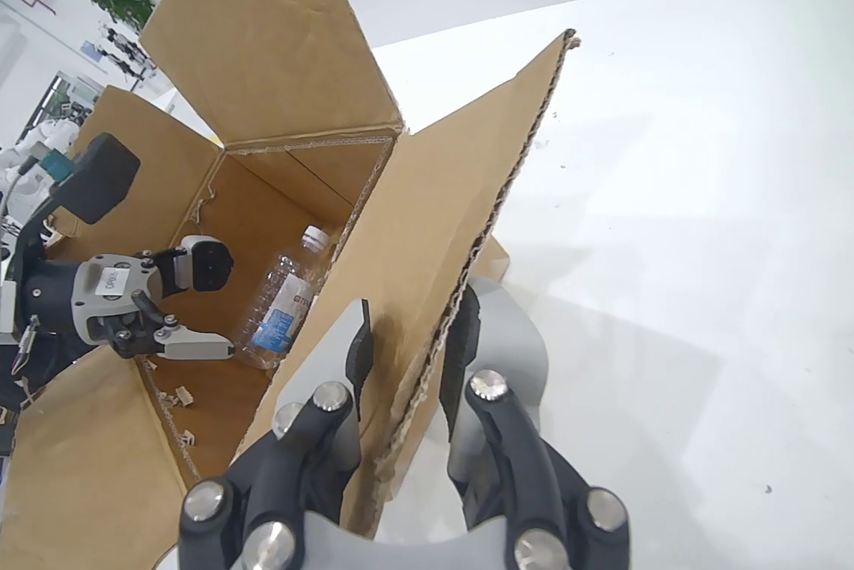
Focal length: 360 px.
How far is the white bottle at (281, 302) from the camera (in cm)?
42.1
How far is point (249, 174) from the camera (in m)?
0.387
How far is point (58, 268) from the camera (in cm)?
25.7
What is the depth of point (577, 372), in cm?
24.7
